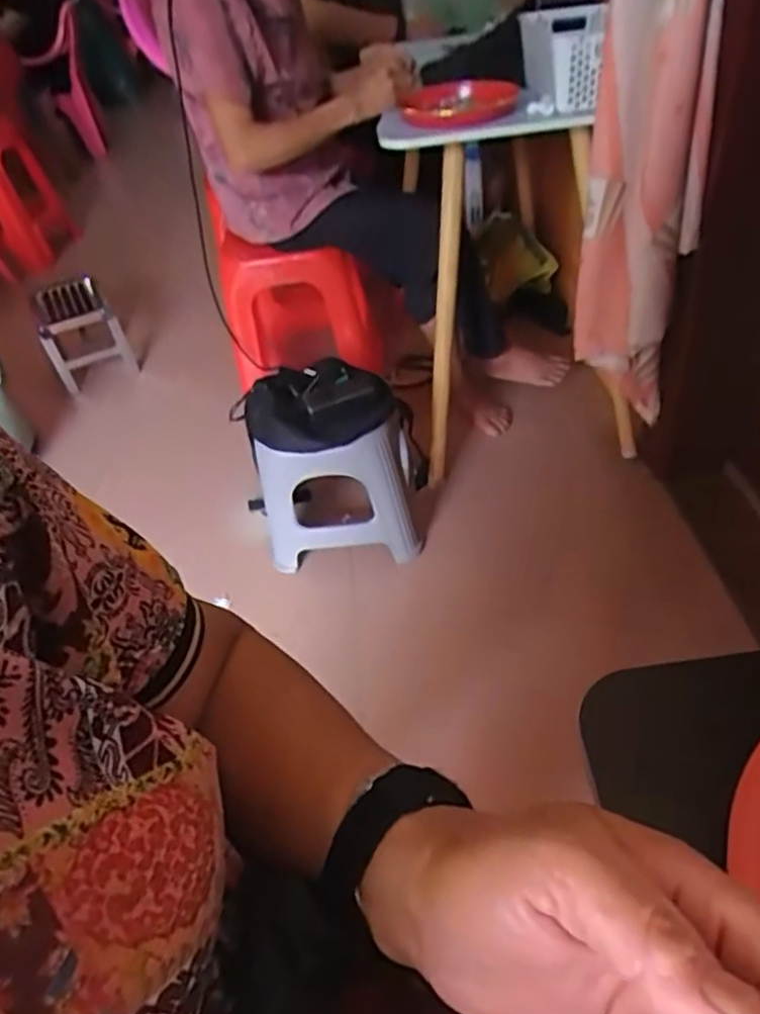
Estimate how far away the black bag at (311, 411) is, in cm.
127.3
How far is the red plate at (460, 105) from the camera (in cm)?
117.5
